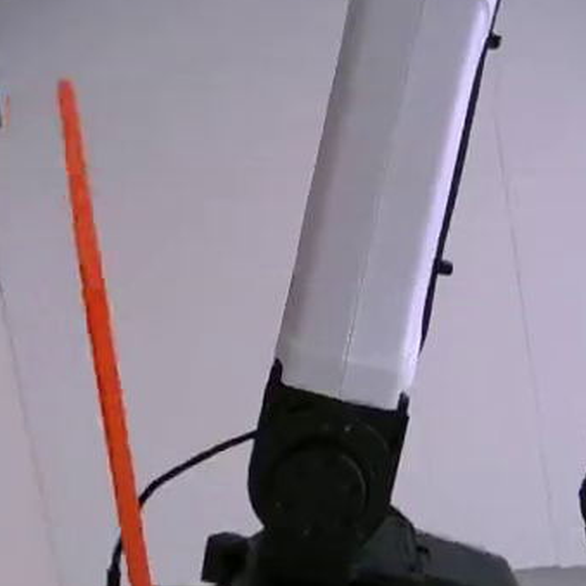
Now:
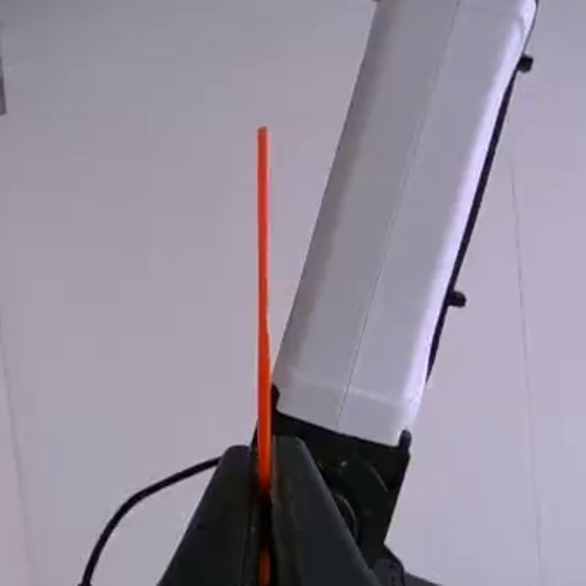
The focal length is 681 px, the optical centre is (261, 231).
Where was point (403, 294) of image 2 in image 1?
[393, 270]
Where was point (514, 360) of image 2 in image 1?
[514, 335]
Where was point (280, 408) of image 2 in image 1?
[284, 381]
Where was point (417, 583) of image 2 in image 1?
[428, 540]
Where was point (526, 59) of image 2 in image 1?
[494, 37]
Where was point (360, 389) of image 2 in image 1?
[358, 362]
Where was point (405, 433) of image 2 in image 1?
[403, 396]
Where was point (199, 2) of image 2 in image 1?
[184, 5]
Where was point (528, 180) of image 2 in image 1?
[516, 158]
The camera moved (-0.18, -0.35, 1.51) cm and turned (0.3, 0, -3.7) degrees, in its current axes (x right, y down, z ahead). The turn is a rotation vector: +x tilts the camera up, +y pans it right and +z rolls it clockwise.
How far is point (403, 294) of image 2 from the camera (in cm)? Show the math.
In image 1: (393, 270)
Lens distortion: small
Without the rotation = (393, 270) rotated by (-0.3, 0, 3.7) degrees = (390, 282)
Parallax in x = 390 − 403 = -13 px
Pixels from centre = 390 − 261 = 129 px
Depth = (focal length × move right − pixels from centre × move ahead) / parallax = (681 × (-0.18) − 129 × 1.51) / (-13) = (-122.58 − 194.79) / (-13) = -317.37 / (-13) = 24.4 cm
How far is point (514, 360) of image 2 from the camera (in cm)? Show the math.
In image 1: (514, 335)
Lens distortion: small
Without the rotation = (514, 335) rotated by (-0.3, 0, 3.7) degrees = (507, 355)
Parallax in x = 507 − 514 = -7 px, too small to triangulate
Depth ≈ 75.7 cm
